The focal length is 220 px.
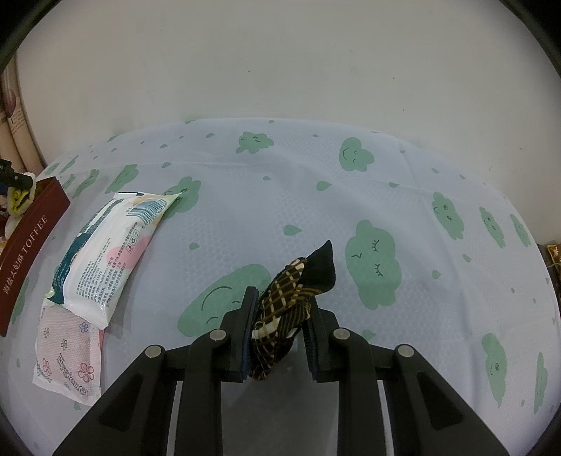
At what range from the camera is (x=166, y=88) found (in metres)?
0.267

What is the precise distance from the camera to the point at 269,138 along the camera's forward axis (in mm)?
259

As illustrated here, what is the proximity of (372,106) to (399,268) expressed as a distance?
0.782 feet

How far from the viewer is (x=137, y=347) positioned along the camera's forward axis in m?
0.102

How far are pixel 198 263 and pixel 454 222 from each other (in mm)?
248

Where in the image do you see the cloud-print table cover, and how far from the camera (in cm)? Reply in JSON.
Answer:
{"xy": [351, 196], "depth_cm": 19.0}

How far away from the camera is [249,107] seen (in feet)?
0.937

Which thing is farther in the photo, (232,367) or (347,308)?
(347,308)

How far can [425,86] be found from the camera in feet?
0.643

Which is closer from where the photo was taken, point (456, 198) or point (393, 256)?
point (393, 256)

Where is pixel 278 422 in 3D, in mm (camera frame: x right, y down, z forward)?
(-1, 96, 82)

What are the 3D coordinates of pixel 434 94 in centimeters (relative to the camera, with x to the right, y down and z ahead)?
(22.3, -20.6, 19.9)

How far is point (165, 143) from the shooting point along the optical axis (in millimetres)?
275

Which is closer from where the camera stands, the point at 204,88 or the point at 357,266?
the point at 357,266

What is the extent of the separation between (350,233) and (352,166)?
100mm

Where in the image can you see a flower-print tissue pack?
[67, 351]

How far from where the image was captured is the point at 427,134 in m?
0.248

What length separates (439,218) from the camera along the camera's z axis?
17.7 centimetres

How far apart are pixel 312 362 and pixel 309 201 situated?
0.461 ft
